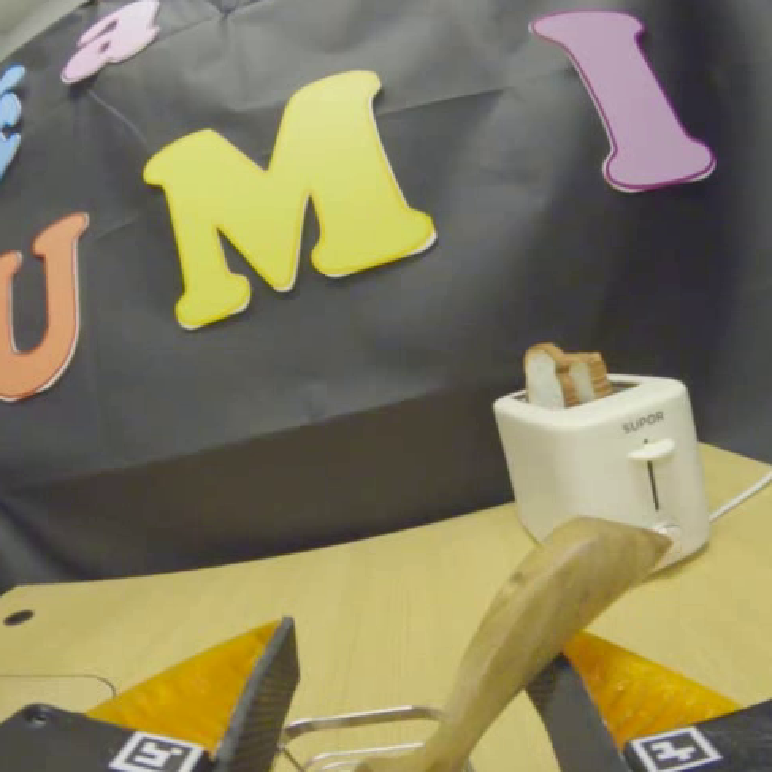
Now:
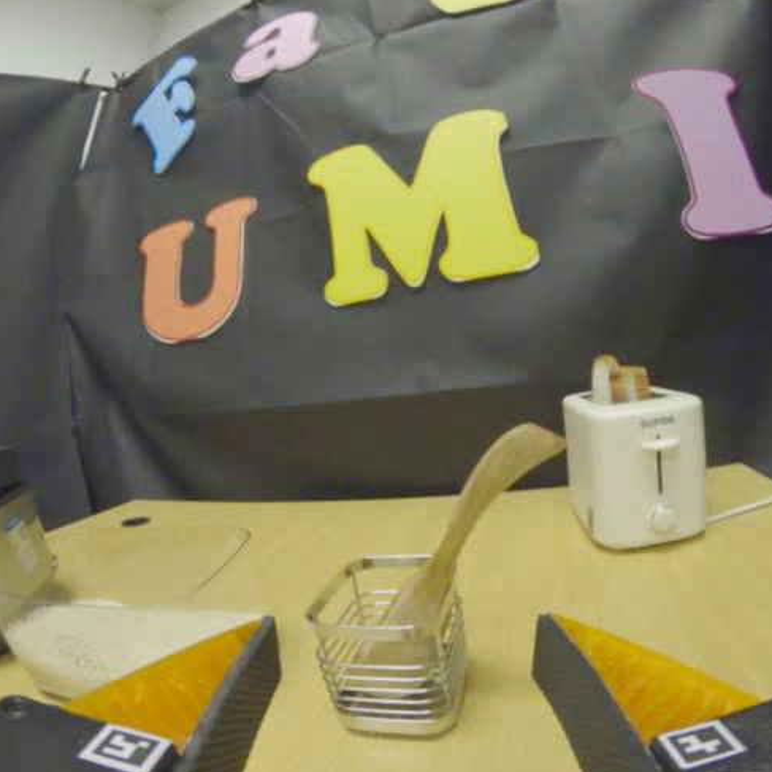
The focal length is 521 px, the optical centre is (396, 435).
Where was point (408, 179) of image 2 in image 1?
[263, 162]
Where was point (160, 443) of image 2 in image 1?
[27, 518]
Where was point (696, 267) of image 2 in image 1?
[624, 226]
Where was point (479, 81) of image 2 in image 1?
[343, 43]
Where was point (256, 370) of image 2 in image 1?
[110, 418]
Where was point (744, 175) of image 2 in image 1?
[666, 119]
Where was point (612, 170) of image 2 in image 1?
[512, 124]
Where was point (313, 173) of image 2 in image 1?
[149, 171]
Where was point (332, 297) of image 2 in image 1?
[185, 318]
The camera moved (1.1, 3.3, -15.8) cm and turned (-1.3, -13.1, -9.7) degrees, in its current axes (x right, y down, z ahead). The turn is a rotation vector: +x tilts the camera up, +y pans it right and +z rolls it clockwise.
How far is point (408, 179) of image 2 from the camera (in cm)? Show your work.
Match in image 1: (263, 162)
Lens distortion: too large to triangulate
Depth ≈ 74.1 cm
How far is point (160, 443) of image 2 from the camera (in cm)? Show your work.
Match in image 1: (27, 518)
Lens distortion: too large to triangulate
Depth ≈ 104.2 cm
